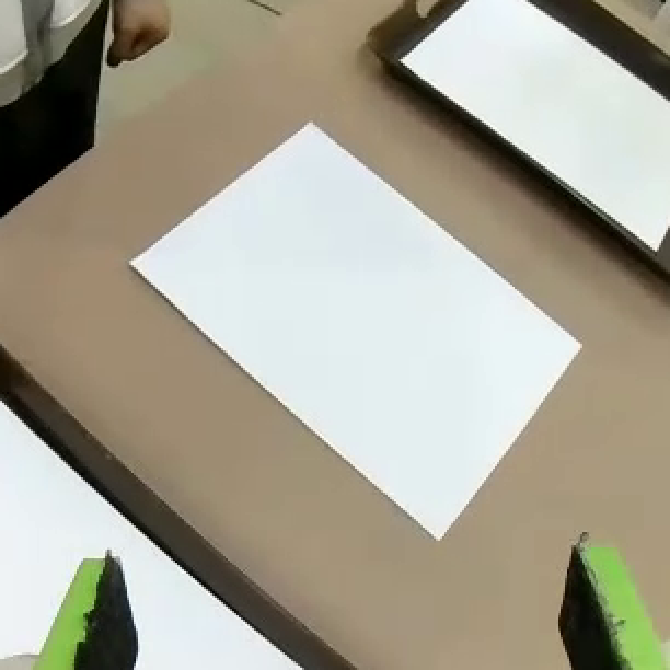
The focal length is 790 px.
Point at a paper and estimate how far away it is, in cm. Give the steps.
Pixel: (399, 347)
Edges: (223, 193), (510, 443)
Apparent size = sqrt((510 - 223)**2 + (443 - 193)**2) = 381 px
Actual size ~ 29.3 cm
Distance = focal length * actual size / apparent size = 790 * 29.3 / 381 = 60.8 cm
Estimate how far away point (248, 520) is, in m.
0.504
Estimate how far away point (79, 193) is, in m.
0.585
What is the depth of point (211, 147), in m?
0.631
